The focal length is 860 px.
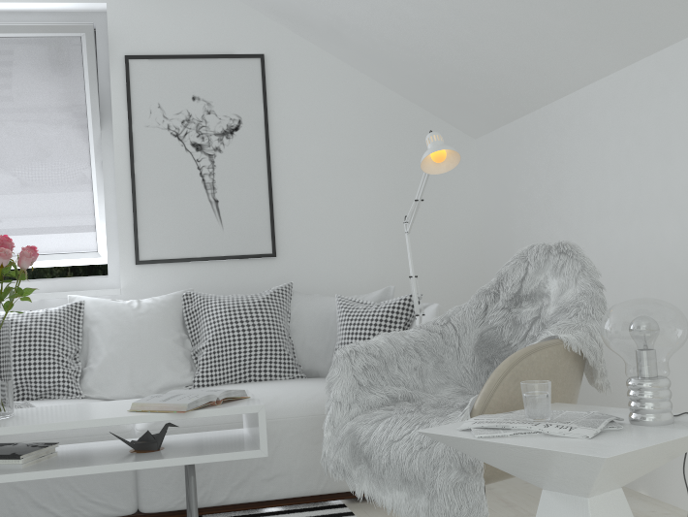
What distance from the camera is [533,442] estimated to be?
5.86ft

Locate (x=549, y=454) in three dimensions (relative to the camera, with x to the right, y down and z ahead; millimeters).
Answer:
(407, 388, 1731)

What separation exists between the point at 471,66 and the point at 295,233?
49.5 inches

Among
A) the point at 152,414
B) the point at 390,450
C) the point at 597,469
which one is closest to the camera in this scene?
the point at 597,469

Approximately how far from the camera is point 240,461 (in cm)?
332

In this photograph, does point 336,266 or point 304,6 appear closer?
point 304,6

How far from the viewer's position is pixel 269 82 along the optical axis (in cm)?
451

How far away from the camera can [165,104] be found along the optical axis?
14.3 ft

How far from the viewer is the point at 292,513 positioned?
332cm

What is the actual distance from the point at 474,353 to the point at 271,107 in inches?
83.4

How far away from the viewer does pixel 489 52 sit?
3.71 m

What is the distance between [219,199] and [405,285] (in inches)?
43.1

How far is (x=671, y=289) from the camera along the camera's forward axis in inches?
122

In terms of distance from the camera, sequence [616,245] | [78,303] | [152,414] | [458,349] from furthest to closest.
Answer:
[78,303]
[616,245]
[458,349]
[152,414]

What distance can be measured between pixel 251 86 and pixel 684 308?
8.03ft

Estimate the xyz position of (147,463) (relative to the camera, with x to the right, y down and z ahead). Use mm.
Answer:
(-590, 615, 2569)

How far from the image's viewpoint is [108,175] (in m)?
4.43

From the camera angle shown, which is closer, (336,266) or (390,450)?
(390,450)

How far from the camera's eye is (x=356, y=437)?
2.54m

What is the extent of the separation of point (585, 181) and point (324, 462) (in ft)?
5.72

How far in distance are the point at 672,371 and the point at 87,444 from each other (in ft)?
6.80

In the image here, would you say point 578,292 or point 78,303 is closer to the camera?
point 578,292

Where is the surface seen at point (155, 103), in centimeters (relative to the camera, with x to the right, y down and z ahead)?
(-97, -80, 436)
